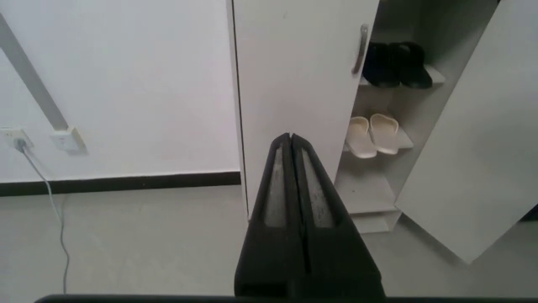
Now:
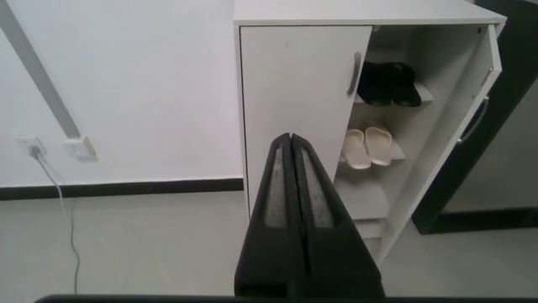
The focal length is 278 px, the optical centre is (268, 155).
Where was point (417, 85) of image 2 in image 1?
[427, 66]
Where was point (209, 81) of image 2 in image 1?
[203, 66]
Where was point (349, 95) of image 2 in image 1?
[354, 74]
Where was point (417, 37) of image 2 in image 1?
[425, 16]
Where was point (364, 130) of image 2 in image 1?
[369, 118]
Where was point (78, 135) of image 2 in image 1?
[66, 127]
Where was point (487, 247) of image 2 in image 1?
[497, 240]
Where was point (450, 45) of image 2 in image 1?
[464, 21]
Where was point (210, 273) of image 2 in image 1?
[207, 271]
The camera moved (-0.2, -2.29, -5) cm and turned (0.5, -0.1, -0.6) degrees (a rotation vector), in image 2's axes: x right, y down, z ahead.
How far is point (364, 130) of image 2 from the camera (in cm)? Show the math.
In image 1: (369, 118)
Lens distortion: small
With the camera's turn undone = (369, 118) rotated by (-0.5, 0.1, 0.6) degrees = (370, 122)
Disparity in y = 122 - 130 = -8 px, too small to triangulate
Depth by eye ≈ 90.8 cm
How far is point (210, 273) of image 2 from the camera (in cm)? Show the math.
In image 1: (207, 271)
Lens distortion: small
With the camera's turn undone = (207, 271) rotated by (-0.5, 0.1, 0.6) degrees = (206, 273)
Disparity in x = 206 - 210 = -4 px, too small to triangulate
Depth by eye ≈ 92.8 cm
